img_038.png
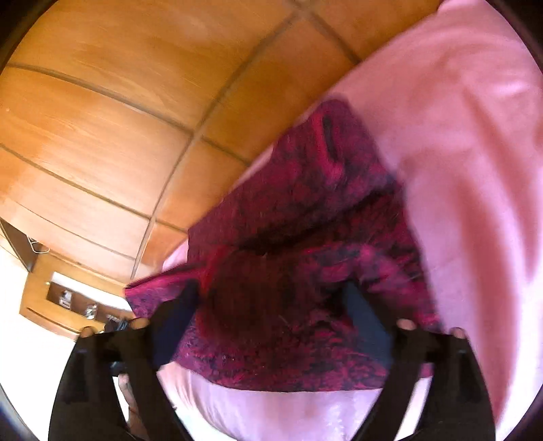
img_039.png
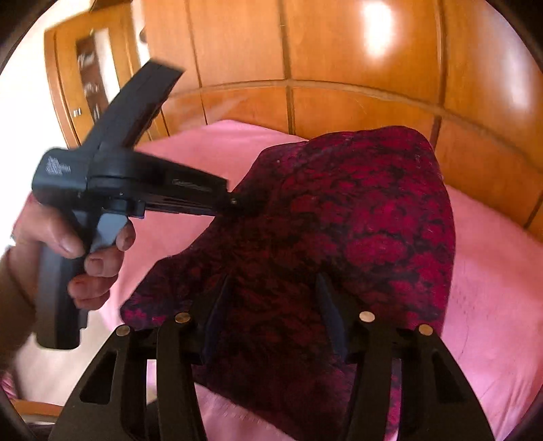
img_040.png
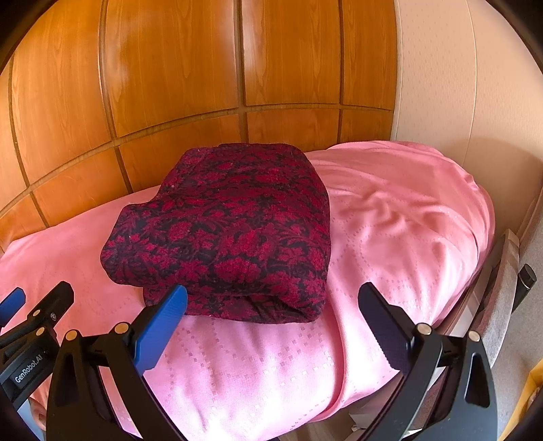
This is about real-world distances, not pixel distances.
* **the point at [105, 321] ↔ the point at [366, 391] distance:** 12.9 inches
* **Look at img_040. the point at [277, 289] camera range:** 5.7 inches
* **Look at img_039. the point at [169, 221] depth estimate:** 10.9 inches
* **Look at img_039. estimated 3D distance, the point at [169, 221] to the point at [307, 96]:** 17.7 inches
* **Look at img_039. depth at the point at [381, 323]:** 2.7 inches
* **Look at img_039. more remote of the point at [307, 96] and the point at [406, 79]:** the point at [307, 96]
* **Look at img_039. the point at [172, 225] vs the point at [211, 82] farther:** the point at [211, 82]
